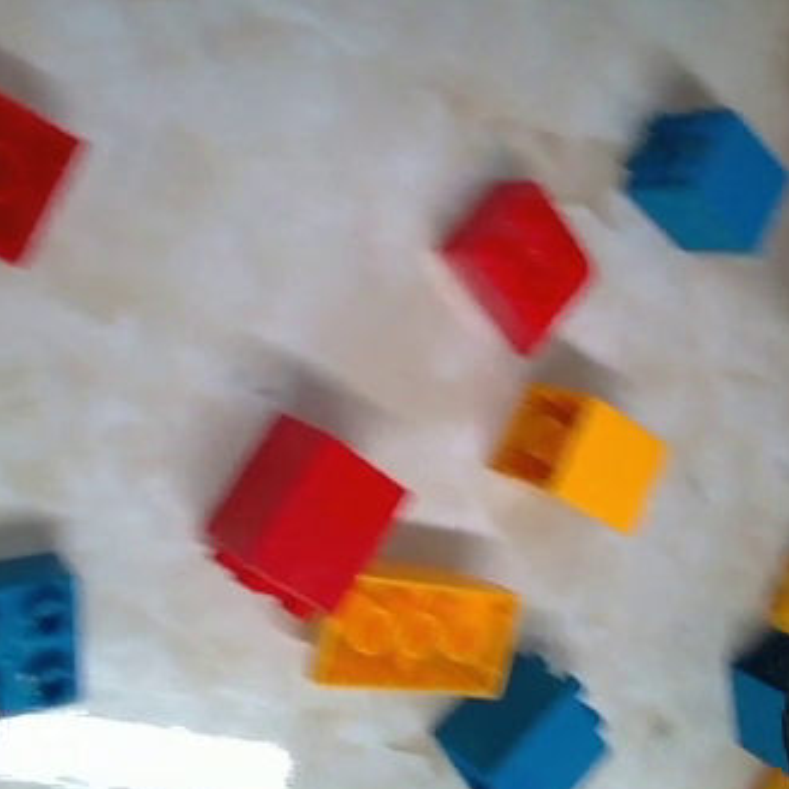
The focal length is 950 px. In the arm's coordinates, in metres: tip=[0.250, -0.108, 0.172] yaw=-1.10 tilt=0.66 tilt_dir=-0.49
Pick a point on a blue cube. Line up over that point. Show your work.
Blue cube: pixel (703, 174)
Going straight down, the gripper lands at: (31, 419)
Error right in the image ≈ 0.193 m
Error up in the image ≈ 0.064 m
Image right, in the arm's axes = (cos(yaw), sin(yaw)) = (cos(-1.10), sin(-1.10)) = (0.454, -0.891)
Image up, in the arm's axes = (-sin(yaw), cos(yaw)) = (0.891, 0.454)
Move = error right × image right + error up × image up = 0.193 × (0.454, -0.891) + 0.064 × (0.891, 0.454) = (0.145, -0.143) m
Goal = tip + move = (0.250, -0.108) + (0.145, -0.143) = (0.395, -0.251) m
Length of the move = √(0.145² + (-0.143)²) = 0.204 m
Lined up to begin with (within 0.02 m)? 0.204 ≥ 0.02, so no
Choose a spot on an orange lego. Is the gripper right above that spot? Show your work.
Orange lego: pixel (414, 631)
Going straight down, the gripper lands at: (31, 419)
Error right in the image ≈ 0.100 m
Error up in the image ≈ -0.069 m
Image right, in the arm's axes = (cos(yaw), sin(yaw)) = (cos(-1.10), sin(-1.10)) = (0.454, -0.891)
Image up, in the arm's axes = (-sin(yaw), cos(yaw)) = (0.891, 0.454)
Move = error right × image right + error up × image up = 0.100 × (0.454, -0.891) + (-0.069) × (0.891, 0.454) = (-0.016, -0.120) m
Goal = tip + move = (0.250, -0.108) + (-0.016, -0.120) = (0.234, -0.228) m
Length of the move = √((-0.016)² + (-0.120)²) = 0.121 m
Lined up (within 0.02 m)? 0.121 ≥ 0.02, so no
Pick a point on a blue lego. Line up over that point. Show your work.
Blue lego: pixel (20, 600)
Going straight down, the gripper lands at: (31, 419)
Error right in the image ≈ -0.007 m
Error up in the image ≈ -0.038 m
Image right, in the arm's axes = (cos(yaw), sin(yaw)) = (cos(-1.10), sin(-1.10)) = (0.454, -0.891)
Image up, in the arm's axes = (-sin(yaw), cos(yaw)) = (0.891, 0.454)
Move = error right × image right + error up × image up = -0.007 × (0.454, -0.891) + (-0.038) × (0.891, 0.454) = (-0.037, -0.011) m
Goal = tip + move = (0.250, -0.108) + (-0.037, -0.011) = (0.213, -0.119) m
Length of the move = √((-0.037)² + (-0.011)²) = 0.039 m
Lined up to begin with (within 0.02 m)? 0.039 ≥ 0.02, so no
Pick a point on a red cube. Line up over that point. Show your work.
Red cube: pixel (304, 518)
Going straight down, the gripper lands at: (31, 419)
Error right in the image ≈ 0.058 m
Error up in the image ≈ -0.025 m
Image right, in the arm's axes = (cos(yaw), sin(yaw)) = (cos(-1.10), sin(-1.10)) = (0.454, -0.891)
Image up, in the arm's axes = (-sin(yaw), cos(yaw)) = (0.891, 0.454)
Move = error right × image right + error up × image up = 0.058 × (0.454, -0.891) + (-0.025) × (0.891, 0.454) = (0.004, -0.063) m
Goal = tip + move = (0.250, -0.108) + (0.004, -0.063) = (0.254, -0.171) m
Length of the move = √(0.004² + (-0.063)²) = 0.063 m
Lined up to begin with (within 0.02 m)? 0.063 ≥ 0.02, so no
